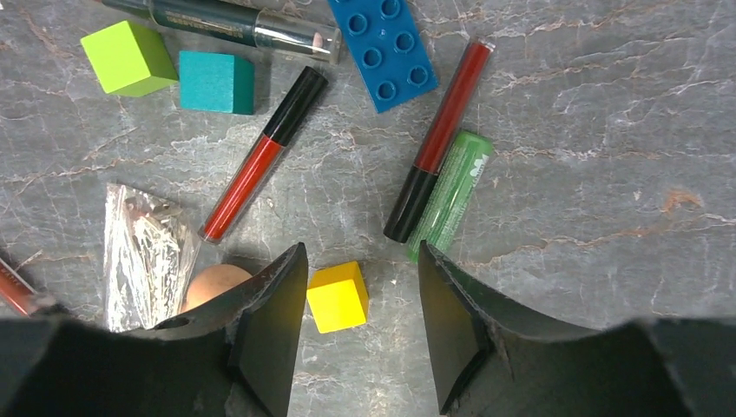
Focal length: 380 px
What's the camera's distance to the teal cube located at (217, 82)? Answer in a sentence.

That's 6.5 in.

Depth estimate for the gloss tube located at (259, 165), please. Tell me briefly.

Close to 7.3 in.

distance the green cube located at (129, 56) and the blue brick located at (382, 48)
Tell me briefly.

Best guess: 4.4 in.

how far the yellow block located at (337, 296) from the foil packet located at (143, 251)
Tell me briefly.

Straight line: 4.3 in.

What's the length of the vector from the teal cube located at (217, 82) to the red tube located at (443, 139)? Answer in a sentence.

They're about 4.2 in apart.

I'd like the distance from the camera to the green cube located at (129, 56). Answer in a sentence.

It's 6.5 in away.

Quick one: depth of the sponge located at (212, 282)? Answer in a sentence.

Its depth is about 7.2 in.

